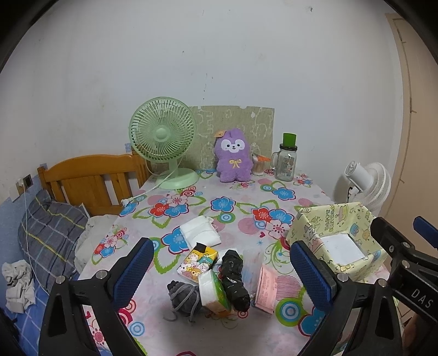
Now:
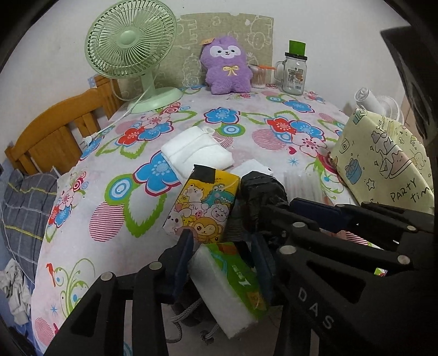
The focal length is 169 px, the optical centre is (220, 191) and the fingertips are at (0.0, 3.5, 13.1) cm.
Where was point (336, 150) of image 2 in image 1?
[289, 235]
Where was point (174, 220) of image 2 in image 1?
[182, 267]
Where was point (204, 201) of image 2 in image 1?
[198, 261]
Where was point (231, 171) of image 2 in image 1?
[216, 247]
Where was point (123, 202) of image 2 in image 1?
[154, 254]
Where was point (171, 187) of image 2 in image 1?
[183, 251]
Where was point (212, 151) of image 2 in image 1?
[208, 234]
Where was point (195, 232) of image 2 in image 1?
[191, 274]
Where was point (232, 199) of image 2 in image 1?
[211, 261]
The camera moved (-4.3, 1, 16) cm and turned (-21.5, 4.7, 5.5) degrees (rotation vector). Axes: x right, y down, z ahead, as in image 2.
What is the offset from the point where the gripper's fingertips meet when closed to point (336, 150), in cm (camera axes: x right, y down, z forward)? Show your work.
Match in image 1: (289, 235)
Lens distortion: too large to triangulate
Depth by eye: about 19.1 cm
Right of the camera: about 16.2 cm
Down from the camera: about -5.7 cm
Offset = (right, down, depth) - fingertips = (16.2, -5.7, 19.1) - (0.0, 3.5, 13.1) = (16.2, -9.2, 6.0) cm
Between the fingers? no
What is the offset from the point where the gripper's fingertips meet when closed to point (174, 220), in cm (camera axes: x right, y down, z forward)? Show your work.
Match in image 1: (182, 267)
Lens distortion: too large to triangulate
Depth by eye: about 13.8 cm
Right of the camera: about -4.0 cm
Down from the camera: about 2.5 cm
Offset = (right, down, depth) - fingertips = (-4.0, 2.5, 13.8) - (0.0, 3.5, 13.1) = (-4.0, -1.0, 0.7) cm
Between the fingers? maybe
